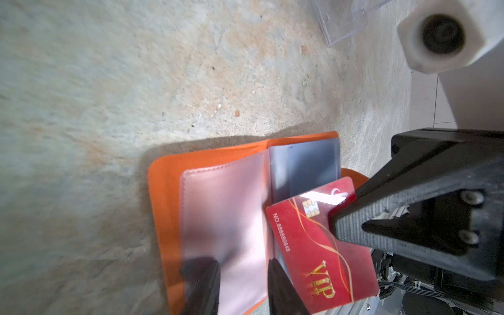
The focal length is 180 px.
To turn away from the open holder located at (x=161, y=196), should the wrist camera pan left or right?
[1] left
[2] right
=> [2]
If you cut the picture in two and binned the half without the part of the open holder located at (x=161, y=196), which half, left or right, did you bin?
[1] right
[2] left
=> [1]
